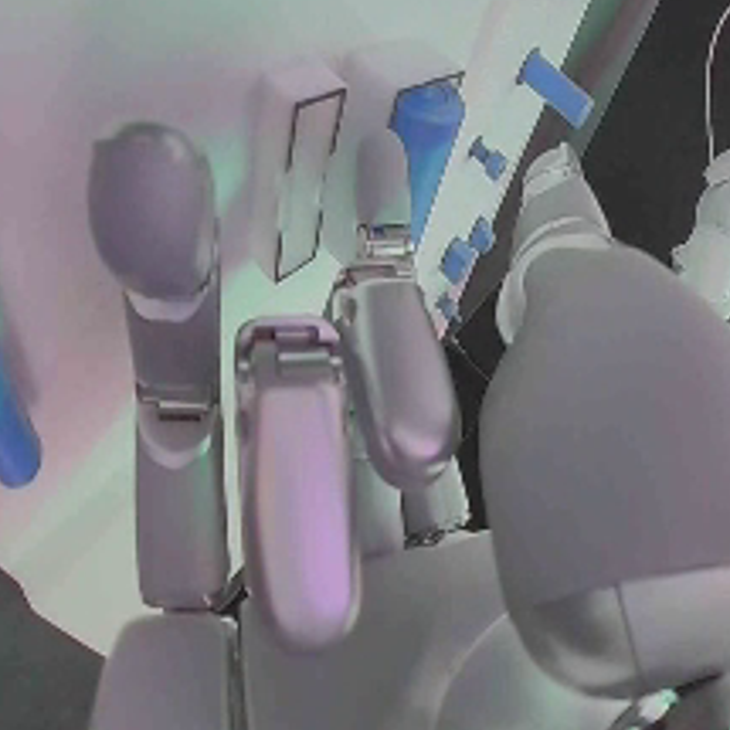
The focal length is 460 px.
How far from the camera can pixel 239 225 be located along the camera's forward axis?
13.2cm

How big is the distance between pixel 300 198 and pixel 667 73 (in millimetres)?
701

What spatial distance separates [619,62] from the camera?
1.528 feet

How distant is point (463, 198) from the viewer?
26.4 cm

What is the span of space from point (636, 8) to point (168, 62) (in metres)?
0.505

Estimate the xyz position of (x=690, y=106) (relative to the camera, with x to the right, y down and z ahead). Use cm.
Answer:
(49.9, -31.5, 53.3)

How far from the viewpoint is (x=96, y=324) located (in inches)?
4.31

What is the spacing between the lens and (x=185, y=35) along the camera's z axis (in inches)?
3.21

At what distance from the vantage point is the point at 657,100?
565 mm

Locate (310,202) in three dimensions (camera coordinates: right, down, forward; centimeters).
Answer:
(-1.7, -3.8, 13.3)

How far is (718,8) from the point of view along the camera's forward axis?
44.6cm

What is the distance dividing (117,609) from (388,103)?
8.60 inches

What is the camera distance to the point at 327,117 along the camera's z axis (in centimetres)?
11.4

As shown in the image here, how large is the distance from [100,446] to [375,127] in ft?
0.379

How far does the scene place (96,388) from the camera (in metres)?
0.122

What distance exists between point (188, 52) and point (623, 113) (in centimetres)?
75.4

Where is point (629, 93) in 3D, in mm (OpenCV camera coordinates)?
(414, -344, 584)
